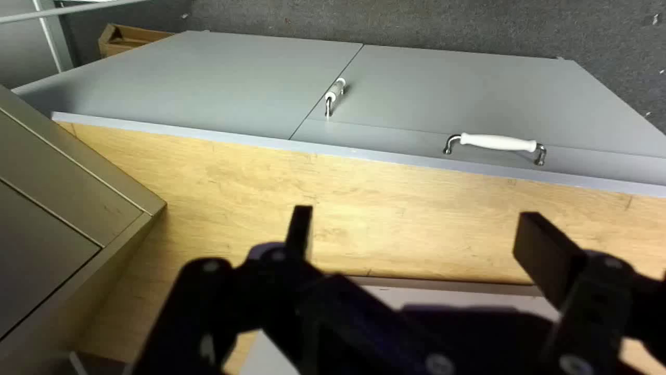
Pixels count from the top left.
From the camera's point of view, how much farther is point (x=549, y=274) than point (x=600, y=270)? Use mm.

23mm.

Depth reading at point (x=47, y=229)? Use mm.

412mm.

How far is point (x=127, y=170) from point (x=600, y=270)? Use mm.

532mm.

